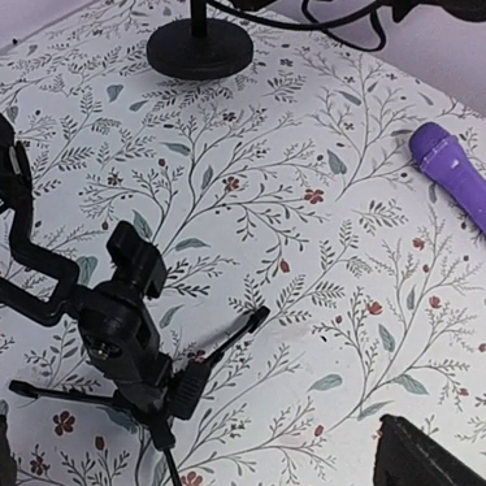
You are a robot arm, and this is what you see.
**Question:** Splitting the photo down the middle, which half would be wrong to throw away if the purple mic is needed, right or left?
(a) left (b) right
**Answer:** b

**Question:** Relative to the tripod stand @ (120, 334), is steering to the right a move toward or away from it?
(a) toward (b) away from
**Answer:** b

